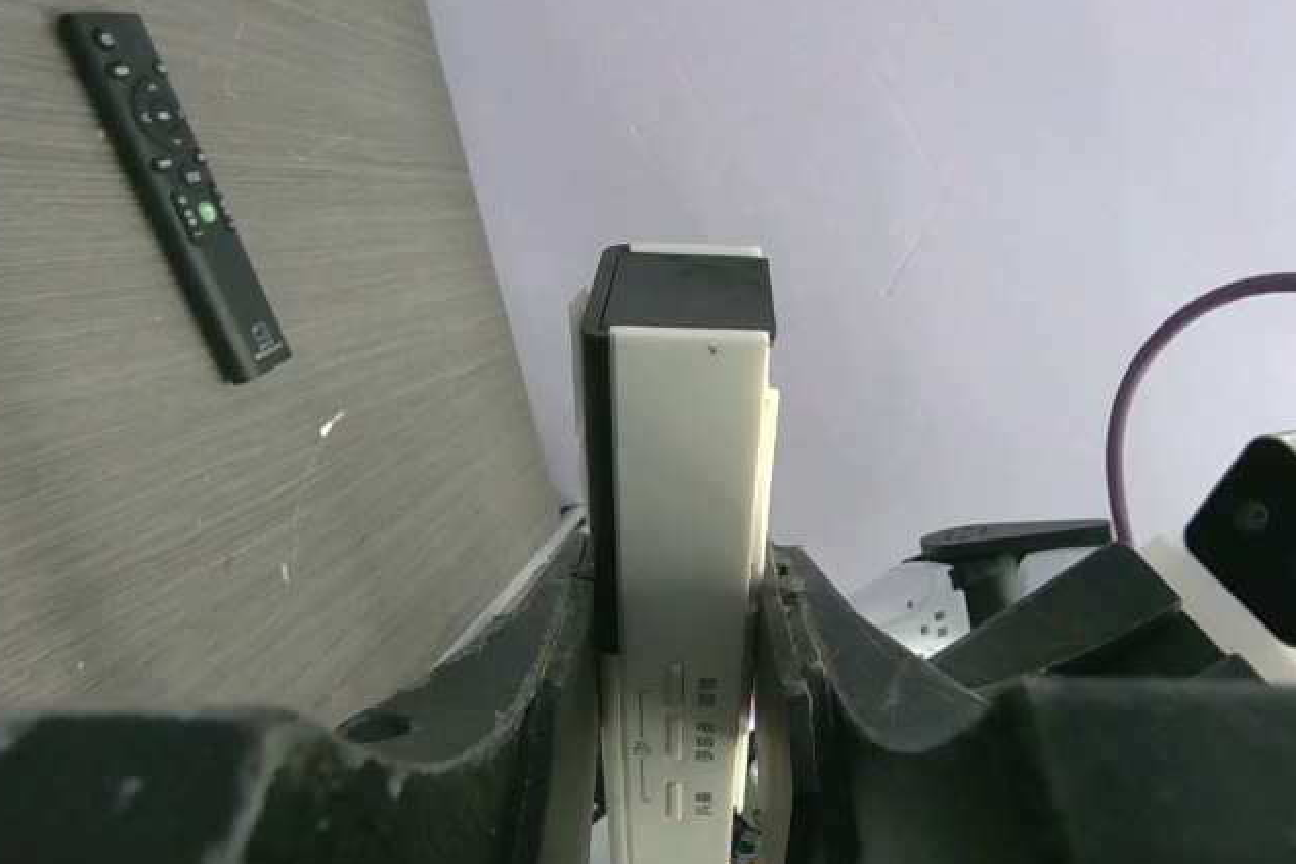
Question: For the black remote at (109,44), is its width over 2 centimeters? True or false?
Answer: True

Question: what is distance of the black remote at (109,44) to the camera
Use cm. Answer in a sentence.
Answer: The black remote at (109,44) appears at a camera distance of 34.0 centimeters.

